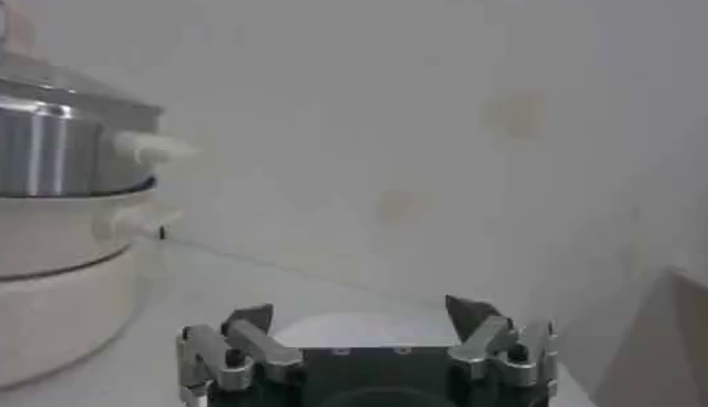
farther item, the spot at pixel [526, 172] vs the spot at pixel [46, 392]: the spot at pixel [526, 172]
the spot at pixel [285, 113] range from camera: 26.0 inches
depth of the spot at pixel [387, 196]: 26.2 inches
3D distance between the spot at pixel [46, 392] and the spot at pixel [255, 278]: 12.8 inches
depth to the spot at pixel [95, 182]: 12.0 inches
viewer distance to the spot at pixel [255, 278]: 24.4 inches
distance camera to the spot at pixel [598, 269]: 26.0 inches
the spot at pixel [598, 269]–the spot at pixel [285, 113] distance: 21.3 inches
